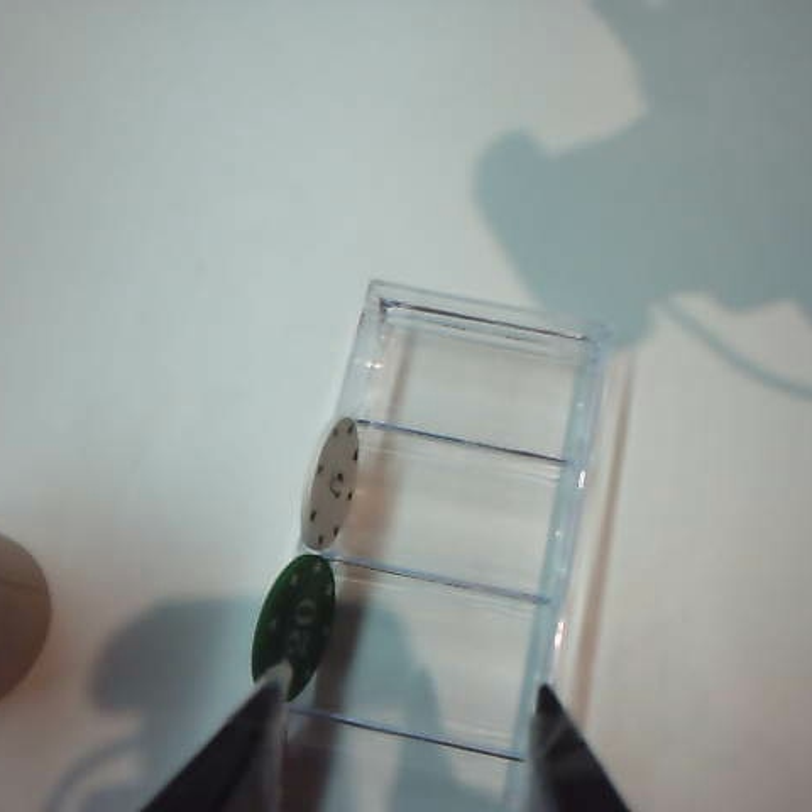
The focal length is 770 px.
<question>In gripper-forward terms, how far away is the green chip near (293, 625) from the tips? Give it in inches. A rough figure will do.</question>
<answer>3</answer>
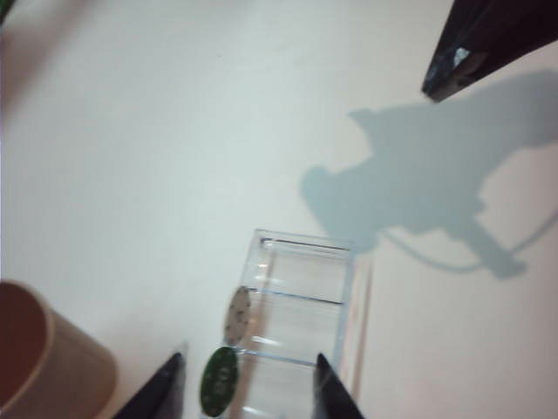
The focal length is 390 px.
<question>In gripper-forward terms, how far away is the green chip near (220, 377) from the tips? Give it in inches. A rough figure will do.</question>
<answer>4</answer>
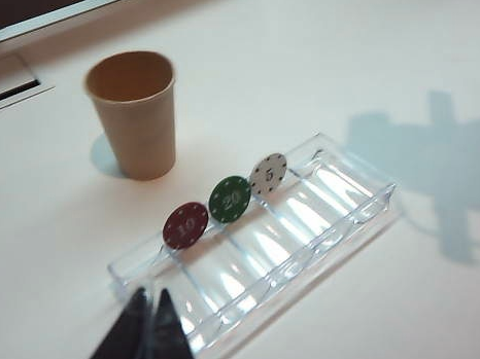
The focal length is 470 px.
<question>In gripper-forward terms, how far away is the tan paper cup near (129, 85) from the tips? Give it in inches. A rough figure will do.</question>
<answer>12</answer>
